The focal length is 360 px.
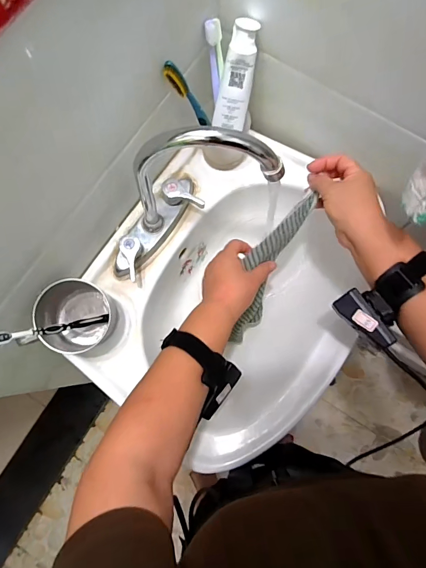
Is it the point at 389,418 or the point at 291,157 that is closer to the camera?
the point at 291,157

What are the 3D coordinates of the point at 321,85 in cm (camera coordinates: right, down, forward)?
(14.3, -26.0, 47.9)

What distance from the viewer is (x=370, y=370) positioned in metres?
1.285

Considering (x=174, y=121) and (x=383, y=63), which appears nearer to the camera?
(x=383, y=63)

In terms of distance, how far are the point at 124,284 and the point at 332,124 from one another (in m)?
0.377

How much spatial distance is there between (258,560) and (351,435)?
43.33 inches

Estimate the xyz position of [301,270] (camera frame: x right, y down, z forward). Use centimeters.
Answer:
(15.2, -2.3, 62.6)

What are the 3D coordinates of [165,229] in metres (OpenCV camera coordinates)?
(-0.071, -0.081, 0.545)

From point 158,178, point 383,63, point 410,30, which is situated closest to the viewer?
point 410,30

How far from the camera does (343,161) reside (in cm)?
43.1

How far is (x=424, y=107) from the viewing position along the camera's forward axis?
409 mm

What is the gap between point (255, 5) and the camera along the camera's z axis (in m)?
0.434

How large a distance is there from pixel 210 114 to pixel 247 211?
0.176m

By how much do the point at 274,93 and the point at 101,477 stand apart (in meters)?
0.523

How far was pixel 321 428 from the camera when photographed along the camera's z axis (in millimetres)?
1230

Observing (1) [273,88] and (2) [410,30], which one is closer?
(2) [410,30]

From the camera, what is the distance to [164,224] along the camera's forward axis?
54.2 centimetres

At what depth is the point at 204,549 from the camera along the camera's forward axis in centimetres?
27.4

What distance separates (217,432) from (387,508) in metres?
0.290

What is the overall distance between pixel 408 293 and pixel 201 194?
0.347m

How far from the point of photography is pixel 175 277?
604mm

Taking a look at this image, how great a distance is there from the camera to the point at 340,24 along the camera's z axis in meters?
0.409

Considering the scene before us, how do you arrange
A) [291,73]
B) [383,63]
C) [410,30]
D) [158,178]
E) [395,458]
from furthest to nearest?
[395,458] > [158,178] > [291,73] > [383,63] > [410,30]
